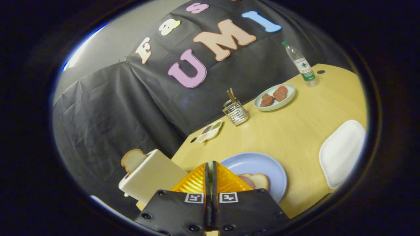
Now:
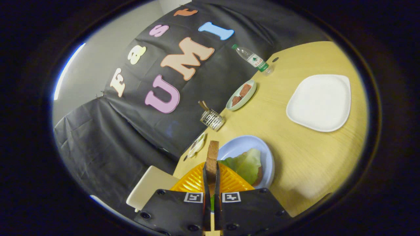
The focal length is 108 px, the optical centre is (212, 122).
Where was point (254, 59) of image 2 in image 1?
[304, 64]
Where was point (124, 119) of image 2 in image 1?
[142, 85]
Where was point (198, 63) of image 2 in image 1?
[235, 47]
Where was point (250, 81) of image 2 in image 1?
[288, 85]
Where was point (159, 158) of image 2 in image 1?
[167, 131]
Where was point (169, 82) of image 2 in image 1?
[198, 58]
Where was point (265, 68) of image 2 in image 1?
[311, 79]
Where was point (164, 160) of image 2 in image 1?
[171, 134]
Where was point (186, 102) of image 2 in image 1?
[211, 82]
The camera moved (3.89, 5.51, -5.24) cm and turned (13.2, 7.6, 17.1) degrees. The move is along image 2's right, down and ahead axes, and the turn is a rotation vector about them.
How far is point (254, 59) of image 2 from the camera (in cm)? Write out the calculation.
Same point in image 1: (304, 64)
Lens distortion: too large to triangulate
Depth by eye ~ 38.8 cm
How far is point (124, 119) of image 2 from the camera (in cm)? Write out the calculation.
Same point in image 1: (142, 85)
Lens distortion: too large to triangulate
Depth by eye ~ 87.8 cm
